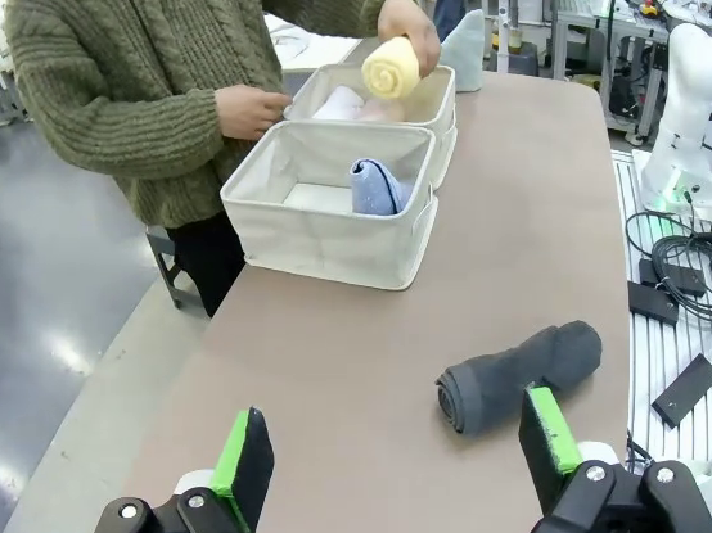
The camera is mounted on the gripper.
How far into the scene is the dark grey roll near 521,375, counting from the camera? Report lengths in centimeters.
Around 47.7 cm.
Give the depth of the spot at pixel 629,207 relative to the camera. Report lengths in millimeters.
Around 928 mm.
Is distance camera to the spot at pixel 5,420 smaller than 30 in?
No.
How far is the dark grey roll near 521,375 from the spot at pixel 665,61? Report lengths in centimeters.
Around 240.8 cm.
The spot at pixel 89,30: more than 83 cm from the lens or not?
No.
